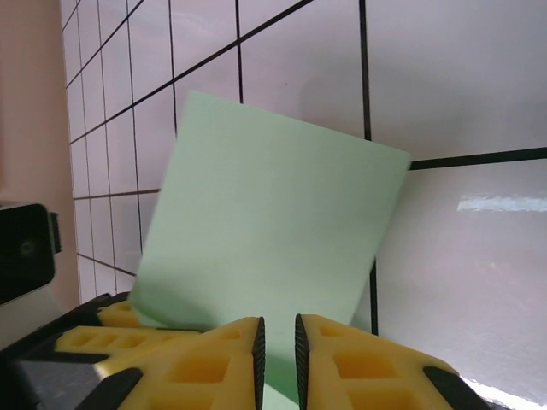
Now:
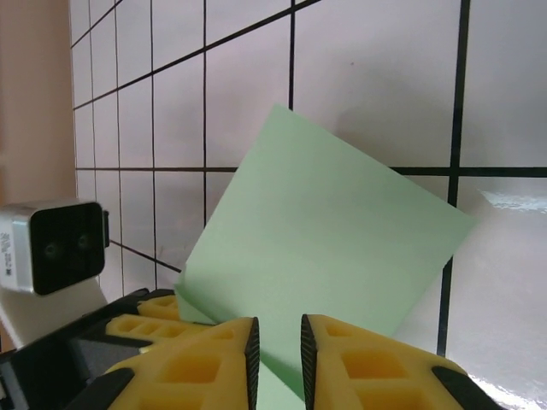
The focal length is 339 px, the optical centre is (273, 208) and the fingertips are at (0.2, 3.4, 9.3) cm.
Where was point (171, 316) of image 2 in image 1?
[133, 323]
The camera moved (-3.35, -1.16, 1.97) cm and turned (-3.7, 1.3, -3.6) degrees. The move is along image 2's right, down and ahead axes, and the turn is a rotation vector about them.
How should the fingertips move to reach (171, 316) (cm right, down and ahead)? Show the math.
In image 1: (133, 323)
Lens distortion: small
Corrected for the turn = (133, 323) rotated by (3.7, -1.3, 3.6) degrees = (120, 291)
Shift in x = 120 − 171 = -51 px
Pixels from centre = 120 − 273 = -153 px
Depth = (focal length × move right − pixels from centre × move ahead) ÷ shift = (339 × (-3.35) − (-153) × 1.97) ÷ (-51) = (-1135.65 − (-301.41)) ÷ (-51) = -834.24 ÷ (-51) = 16.4 cm
Right of the camera = (x − centre x) × depth ÷ focal length = (171 − 273) × 16.4 ÷ 339 = -4.9 cm
Down from the camera = (y − centre y) × depth ÷ focal length = (316 − 208) × 16.4 ÷ 339 = 5.2 cm
From the fingertips = (right, down, depth) − fingertips = (-4.9, 5.2, 16.4) − (0.2, 3.4, 9.3) = (-5.1, 1.8, 7.1) cm
Between the fingers? no
